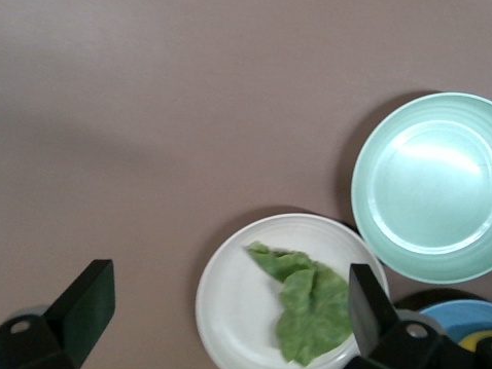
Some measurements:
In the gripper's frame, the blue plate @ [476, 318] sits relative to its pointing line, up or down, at 158mm down.
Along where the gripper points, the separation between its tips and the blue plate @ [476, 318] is 243mm.
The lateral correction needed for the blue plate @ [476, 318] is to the right.
